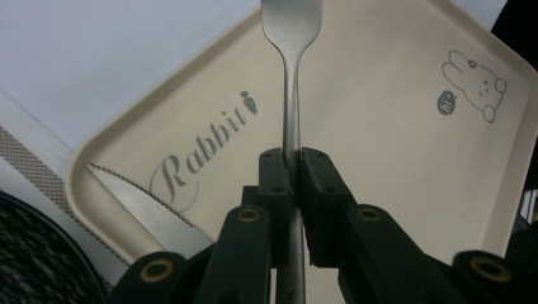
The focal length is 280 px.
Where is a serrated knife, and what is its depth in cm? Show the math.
Location: (180, 237)
Edges: (137, 219), (154, 197)
Span in the image = sqrt((154 - 137)^2 + (219 - 197)^2) = 28 px
True span ≈ 1.6 cm
Depth = focal length * true span / span in the image = 280 * 1.6 / 28 = 16.0 cm
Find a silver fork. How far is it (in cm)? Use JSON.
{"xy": [289, 15], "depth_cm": 10.0}
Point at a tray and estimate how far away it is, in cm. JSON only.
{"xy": [419, 98], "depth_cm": 25.6}
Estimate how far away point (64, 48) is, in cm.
18.9
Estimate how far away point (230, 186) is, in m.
0.182
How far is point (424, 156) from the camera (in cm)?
23.4
